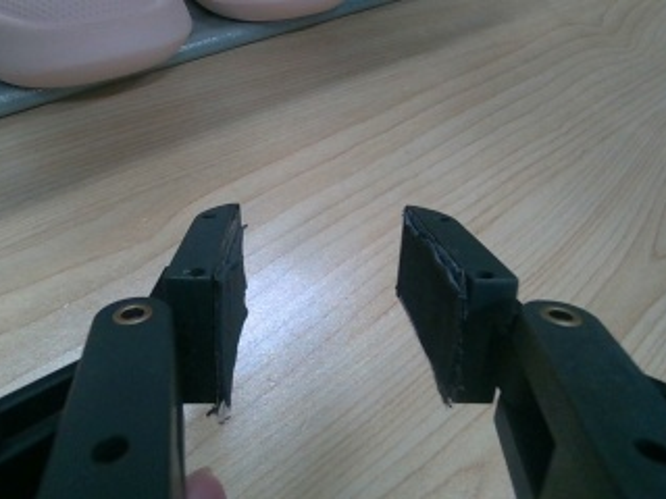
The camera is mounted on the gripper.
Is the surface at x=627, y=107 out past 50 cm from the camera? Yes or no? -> no
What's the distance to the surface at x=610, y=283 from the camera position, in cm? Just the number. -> 20.1
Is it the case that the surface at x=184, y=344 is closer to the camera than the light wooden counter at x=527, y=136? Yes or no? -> yes
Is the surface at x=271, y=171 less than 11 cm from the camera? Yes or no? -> no
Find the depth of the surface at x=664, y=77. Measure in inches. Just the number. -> 12.7
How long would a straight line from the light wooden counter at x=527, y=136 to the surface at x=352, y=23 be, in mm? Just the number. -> 115
